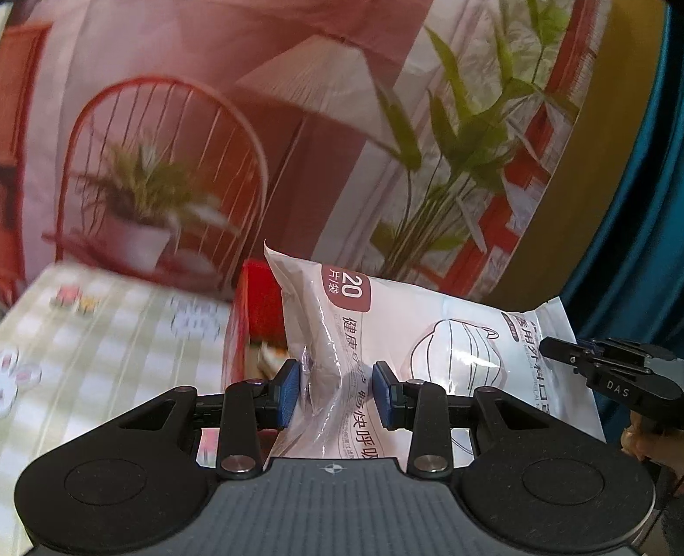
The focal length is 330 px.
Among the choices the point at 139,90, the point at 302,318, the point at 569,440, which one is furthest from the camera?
the point at 139,90

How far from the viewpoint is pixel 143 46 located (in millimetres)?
334

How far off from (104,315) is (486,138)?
0.666m

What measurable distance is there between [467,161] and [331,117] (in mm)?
251

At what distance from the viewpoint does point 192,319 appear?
1.401 ft

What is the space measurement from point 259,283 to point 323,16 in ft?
1.303

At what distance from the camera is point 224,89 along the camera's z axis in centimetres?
39.9

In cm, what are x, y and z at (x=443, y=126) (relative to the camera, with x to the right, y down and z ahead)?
(17.1, -25.4, 48.6)

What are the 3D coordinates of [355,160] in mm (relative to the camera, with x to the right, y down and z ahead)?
(22, -187, 497)

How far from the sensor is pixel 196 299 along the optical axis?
0.471 m

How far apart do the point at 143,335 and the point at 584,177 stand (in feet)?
2.867

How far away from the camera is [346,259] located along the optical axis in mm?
606

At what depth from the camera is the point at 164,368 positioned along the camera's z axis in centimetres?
33.3

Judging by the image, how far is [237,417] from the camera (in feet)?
0.248

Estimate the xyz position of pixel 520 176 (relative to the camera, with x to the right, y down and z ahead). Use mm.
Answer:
(344, -198, 540)

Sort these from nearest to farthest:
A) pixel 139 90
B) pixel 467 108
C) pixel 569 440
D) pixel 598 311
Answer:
pixel 569 440, pixel 139 90, pixel 467 108, pixel 598 311

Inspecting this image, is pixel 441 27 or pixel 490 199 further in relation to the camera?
pixel 490 199

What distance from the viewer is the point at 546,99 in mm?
462

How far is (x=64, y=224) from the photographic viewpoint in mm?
456

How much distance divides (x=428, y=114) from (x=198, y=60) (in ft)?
1.210

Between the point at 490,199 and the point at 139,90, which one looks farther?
the point at 490,199

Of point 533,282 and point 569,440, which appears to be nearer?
point 569,440

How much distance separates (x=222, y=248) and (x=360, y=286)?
0.397 meters
